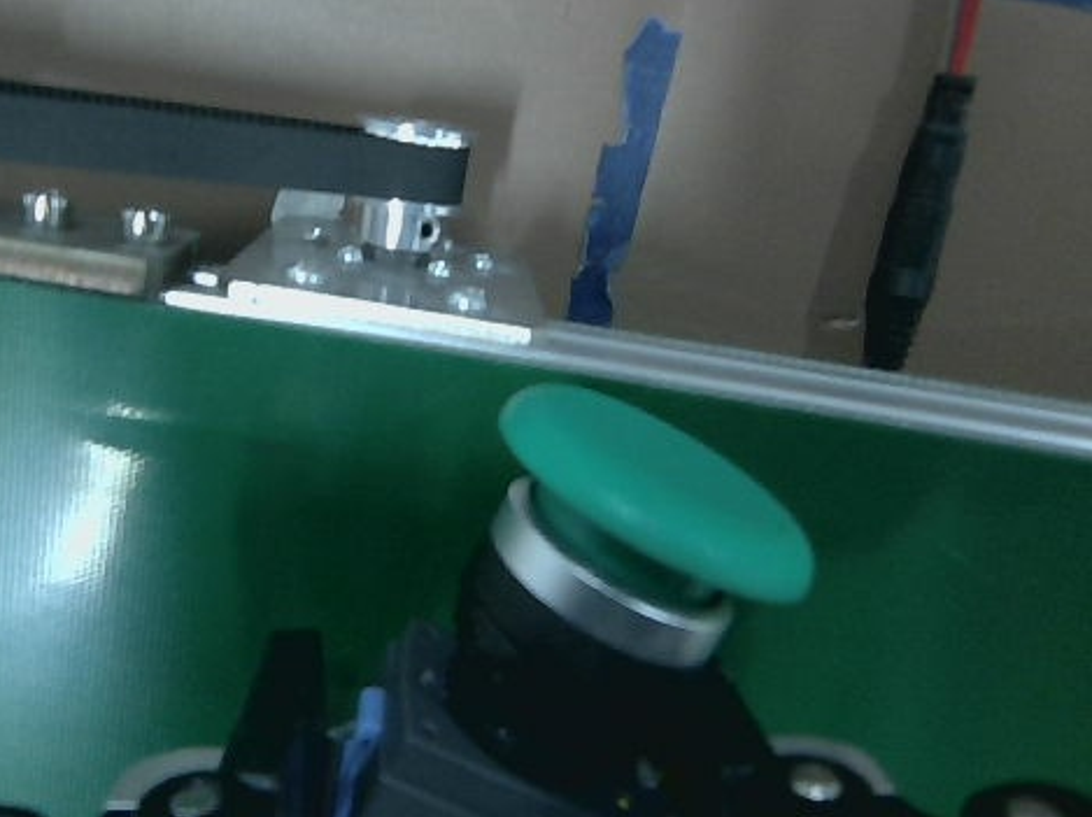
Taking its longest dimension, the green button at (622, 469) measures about 4.1 cm.
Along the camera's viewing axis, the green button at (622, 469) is 12.6 cm out.
